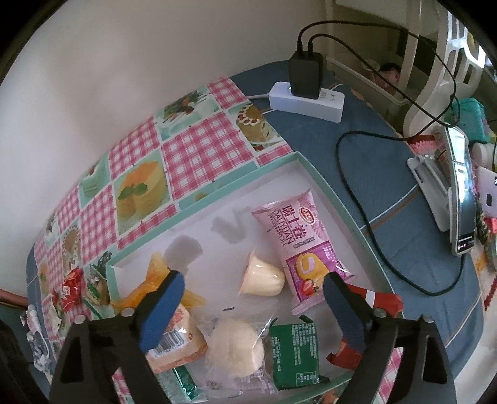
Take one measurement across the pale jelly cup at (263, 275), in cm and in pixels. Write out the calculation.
Actual size ≈ 3.7 cm
Edges: (244, 270), (285, 282)
Size in pixels = √((285 - 244)² + (282 - 270)²) = 43 px
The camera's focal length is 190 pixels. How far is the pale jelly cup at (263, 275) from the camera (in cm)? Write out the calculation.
Depth = focal length × actual size / size in pixels = 190 × 3.7 / 43 = 16.3 cm
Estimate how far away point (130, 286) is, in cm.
21.6
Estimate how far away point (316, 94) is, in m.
0.218
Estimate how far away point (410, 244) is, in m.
0.166
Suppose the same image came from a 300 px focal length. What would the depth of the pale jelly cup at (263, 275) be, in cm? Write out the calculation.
Depth = focal length × actual size / size in pixels = 300 × 3.7 / 43 = 25.8 cm
